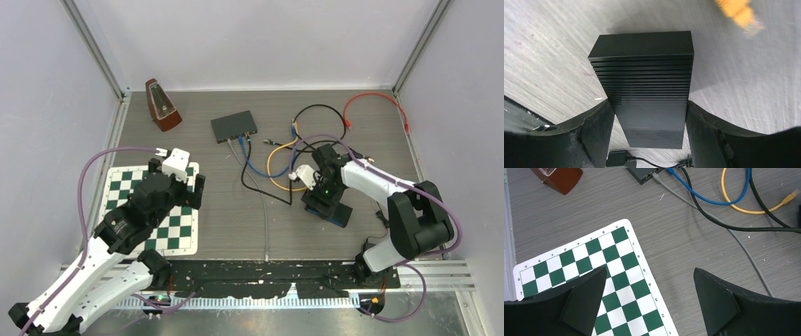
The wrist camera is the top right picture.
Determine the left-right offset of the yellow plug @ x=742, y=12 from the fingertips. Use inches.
2.4 to the right
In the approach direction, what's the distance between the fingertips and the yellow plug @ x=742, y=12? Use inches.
0.7
